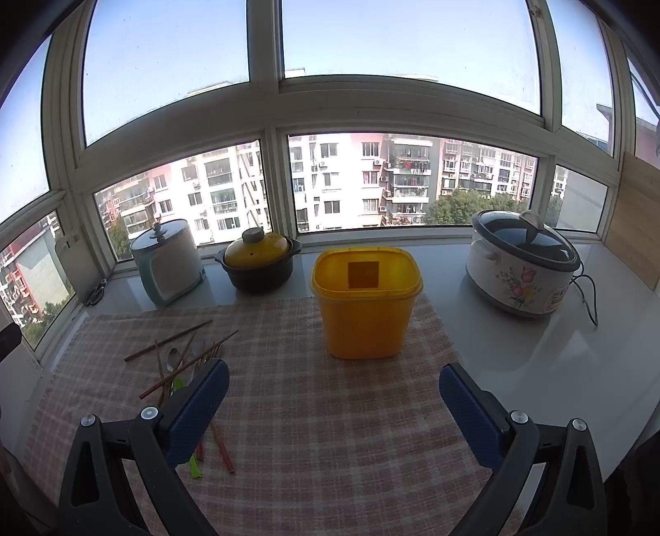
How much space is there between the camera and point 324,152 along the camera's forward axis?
1.927 ft

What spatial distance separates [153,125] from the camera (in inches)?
16.64

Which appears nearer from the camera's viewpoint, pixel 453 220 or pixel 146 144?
pixel 146 144

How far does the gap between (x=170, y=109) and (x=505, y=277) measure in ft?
2.743

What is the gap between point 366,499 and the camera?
0.212 meters

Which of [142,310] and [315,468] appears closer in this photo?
[315,468]

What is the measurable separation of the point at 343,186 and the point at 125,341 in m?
0.669

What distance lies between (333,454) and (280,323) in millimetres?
258

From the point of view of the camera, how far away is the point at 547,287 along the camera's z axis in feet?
1.132

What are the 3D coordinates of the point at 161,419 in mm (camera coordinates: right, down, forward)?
(-56, 44, 61)

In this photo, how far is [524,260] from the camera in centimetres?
35.2

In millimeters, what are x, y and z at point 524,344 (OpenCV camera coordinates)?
(361, 107, 370)

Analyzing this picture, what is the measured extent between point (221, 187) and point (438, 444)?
2.410 feet

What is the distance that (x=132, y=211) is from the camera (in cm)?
59.9

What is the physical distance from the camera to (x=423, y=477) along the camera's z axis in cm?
22.5

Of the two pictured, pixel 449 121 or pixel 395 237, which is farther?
pixel 395 237

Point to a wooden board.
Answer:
[633, 223]

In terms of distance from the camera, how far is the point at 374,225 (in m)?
0.726

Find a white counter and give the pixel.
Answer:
[578, 342]
